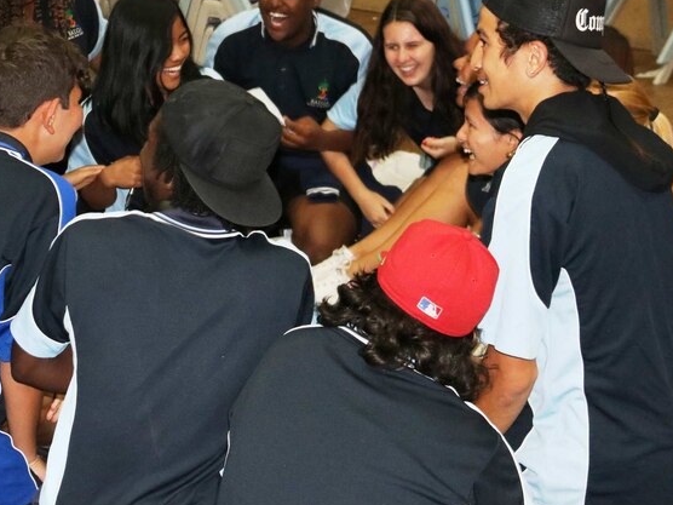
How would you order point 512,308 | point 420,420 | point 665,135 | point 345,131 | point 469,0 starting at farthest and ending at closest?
point 469,0 → point 345,131 → point 665,135 → point 512,308 → point 420,420

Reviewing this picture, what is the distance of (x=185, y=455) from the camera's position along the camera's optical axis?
200 cm

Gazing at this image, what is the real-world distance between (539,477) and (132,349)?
0.73m

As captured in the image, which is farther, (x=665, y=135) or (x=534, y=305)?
(x=665, y=135)

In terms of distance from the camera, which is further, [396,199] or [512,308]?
[396,199]

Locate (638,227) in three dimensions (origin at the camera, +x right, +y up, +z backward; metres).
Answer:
(0.48, 0.04, -2.09)

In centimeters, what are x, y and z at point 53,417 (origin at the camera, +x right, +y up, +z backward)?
(-58, -34, -268)

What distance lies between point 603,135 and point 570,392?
42 cm

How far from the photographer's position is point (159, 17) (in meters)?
3.47

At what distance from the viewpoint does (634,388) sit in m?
2.12

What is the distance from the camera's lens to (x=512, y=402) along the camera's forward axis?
216 centimetres

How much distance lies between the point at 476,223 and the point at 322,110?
3.07 ft

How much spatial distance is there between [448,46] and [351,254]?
2.25 ft

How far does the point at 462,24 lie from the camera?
601 centimetres

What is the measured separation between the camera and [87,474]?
200 cm

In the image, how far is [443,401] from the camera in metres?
1.76

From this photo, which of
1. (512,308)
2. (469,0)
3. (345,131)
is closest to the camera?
(512,308)

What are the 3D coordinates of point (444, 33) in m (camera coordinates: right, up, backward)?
(0.31, 0.63, -3.76)

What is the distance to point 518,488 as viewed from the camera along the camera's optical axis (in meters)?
1.79

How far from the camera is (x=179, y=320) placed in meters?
1.96

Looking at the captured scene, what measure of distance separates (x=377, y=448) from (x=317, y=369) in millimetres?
141

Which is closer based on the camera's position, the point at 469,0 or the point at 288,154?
the point at 288,154

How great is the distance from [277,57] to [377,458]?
266 centimetres
